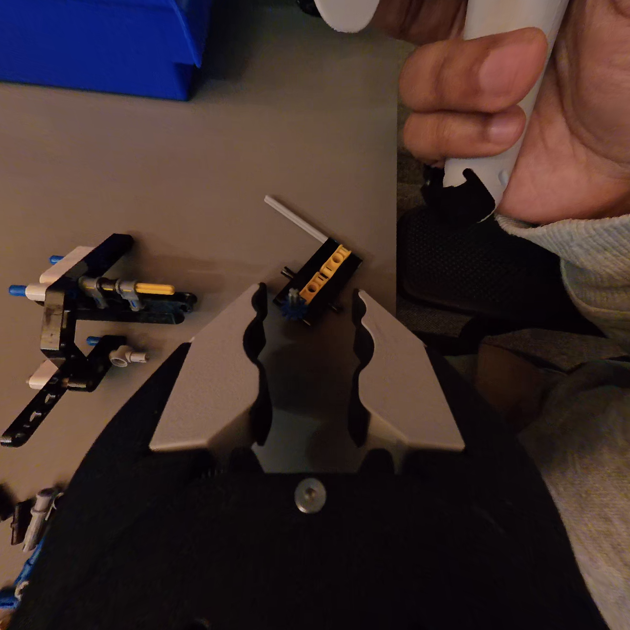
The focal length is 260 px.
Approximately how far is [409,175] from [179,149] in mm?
155

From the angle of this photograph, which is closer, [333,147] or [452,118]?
[452,118]

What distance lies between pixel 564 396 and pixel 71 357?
0.938 feet

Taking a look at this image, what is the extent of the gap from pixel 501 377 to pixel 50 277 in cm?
28.0

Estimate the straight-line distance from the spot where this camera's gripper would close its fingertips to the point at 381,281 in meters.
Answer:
0.041

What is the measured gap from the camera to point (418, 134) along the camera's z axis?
10.4 centimetres

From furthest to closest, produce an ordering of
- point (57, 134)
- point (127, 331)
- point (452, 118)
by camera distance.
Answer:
point (57, 134) → point (127, 331) → point (452, 118)

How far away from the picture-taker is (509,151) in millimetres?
102

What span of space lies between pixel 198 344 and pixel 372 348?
0.062 m

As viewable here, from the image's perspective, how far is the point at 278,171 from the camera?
171 millimetres

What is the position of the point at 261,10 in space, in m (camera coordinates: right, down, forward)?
(-0.040, -0.230, 0.199)

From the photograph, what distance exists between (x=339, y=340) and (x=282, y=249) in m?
0.064

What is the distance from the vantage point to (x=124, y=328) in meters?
0.143

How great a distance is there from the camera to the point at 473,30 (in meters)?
0.085

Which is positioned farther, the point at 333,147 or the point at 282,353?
the point at 333,147

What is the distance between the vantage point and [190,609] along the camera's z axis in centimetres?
3.8

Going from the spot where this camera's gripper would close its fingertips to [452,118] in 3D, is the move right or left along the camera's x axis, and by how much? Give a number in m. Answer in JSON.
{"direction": "right", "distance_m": 0.048}

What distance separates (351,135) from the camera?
18.0 centimetres

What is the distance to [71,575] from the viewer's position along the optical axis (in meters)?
0.044

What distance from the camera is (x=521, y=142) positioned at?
4.09 inches

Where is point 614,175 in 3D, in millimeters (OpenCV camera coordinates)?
(110, -51, 97)

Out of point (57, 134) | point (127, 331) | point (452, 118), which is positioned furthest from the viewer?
point (57, 134)

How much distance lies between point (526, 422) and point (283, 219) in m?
0.218

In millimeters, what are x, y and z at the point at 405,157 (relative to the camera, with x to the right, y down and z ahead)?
(65, -113, 190)

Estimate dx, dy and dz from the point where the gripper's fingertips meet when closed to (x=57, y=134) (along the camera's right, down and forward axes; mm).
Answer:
(-161, -99, 13)

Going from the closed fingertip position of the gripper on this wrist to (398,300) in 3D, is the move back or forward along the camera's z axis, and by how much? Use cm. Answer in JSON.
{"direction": "forward", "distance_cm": 2.1}
